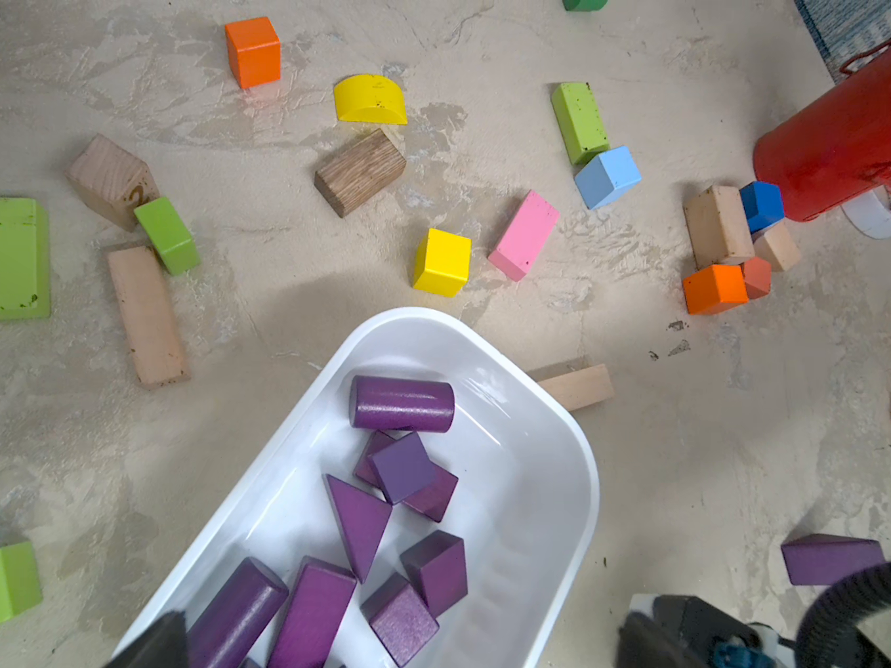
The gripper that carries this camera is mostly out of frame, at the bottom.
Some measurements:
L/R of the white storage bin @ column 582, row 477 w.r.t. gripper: right
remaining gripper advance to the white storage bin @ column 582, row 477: 5 in
